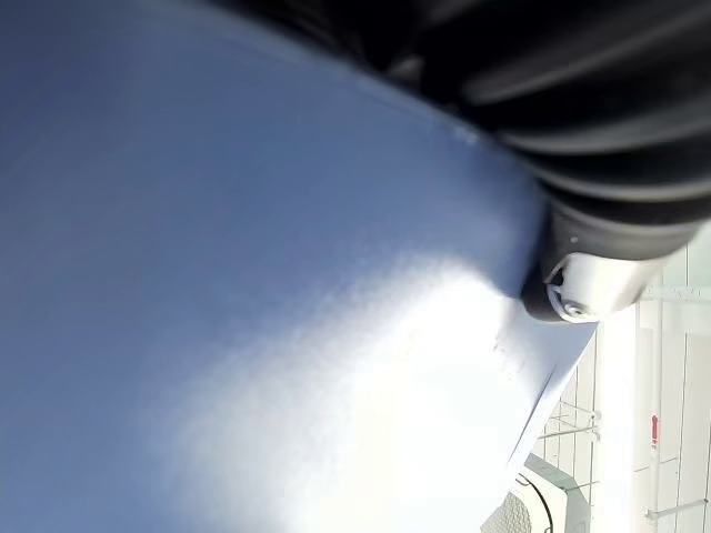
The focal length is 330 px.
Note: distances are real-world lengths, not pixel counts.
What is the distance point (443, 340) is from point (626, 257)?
0.04 m

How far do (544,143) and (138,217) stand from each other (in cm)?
6.9

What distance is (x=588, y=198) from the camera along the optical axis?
2.67 inches

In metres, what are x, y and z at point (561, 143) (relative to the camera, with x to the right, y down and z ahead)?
(0.035, -0.023, 0.060)

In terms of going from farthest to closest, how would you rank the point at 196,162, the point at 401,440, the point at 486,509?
1. the point at 486,509
2. the point at 401,440
3. the point at 196,162

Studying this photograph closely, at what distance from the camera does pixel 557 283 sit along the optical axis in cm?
8.8

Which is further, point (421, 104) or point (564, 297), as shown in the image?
point (564, 297)

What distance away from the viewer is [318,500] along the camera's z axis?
91 millimetres

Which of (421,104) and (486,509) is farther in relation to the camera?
(486,509)

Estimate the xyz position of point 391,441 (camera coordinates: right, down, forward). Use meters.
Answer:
(0.007, 0.048, 0.098)

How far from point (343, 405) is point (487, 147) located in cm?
6.7

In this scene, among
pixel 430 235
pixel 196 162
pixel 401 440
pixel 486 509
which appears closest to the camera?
pixel 196 162

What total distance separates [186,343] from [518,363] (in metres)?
0.10

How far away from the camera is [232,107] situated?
0.05 m

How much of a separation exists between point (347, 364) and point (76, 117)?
0.06 m

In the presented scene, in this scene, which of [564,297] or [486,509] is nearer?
[564,297]

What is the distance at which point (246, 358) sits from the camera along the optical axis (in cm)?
6.3

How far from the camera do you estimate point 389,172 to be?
0.208 ft

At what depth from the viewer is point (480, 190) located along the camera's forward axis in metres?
0.07

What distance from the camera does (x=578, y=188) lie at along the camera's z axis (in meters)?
0.07

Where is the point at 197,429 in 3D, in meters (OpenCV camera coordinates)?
(-0.032, 0.029, 0.063)

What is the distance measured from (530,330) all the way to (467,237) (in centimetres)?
4.8

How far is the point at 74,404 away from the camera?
0.170 feet
